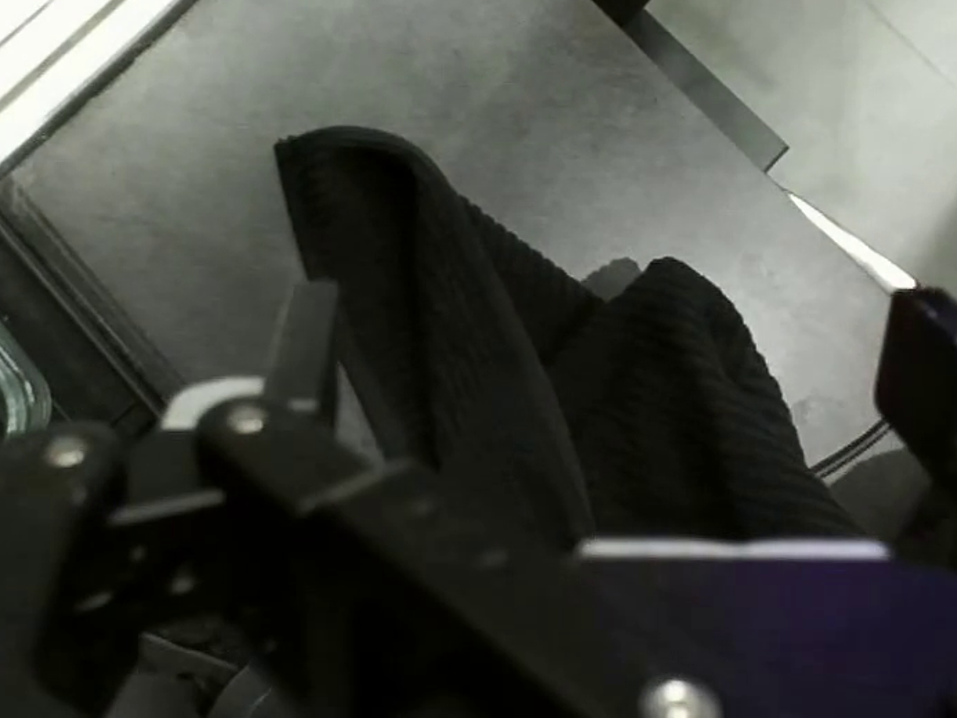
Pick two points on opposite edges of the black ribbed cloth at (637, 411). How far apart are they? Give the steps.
Real size ≈ 23.6 cm
Opposite edges: (304, 264), (830, 496)
Size in the image = sqrt((830 - 304)^2 + (496 - 264)^2) = 575 px
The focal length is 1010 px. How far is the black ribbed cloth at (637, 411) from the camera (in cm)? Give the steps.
Depth = focal length * real size / size in the image = 1010 * 23.6 / 575 = 41.5 cm
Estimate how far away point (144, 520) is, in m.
0.110
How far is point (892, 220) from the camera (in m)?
1.459
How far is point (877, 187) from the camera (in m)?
1.463
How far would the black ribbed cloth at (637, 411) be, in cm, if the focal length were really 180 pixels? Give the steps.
Depth = focal length * real size / size in the image = 180 * 23.6 / 575 = 7.4 cm
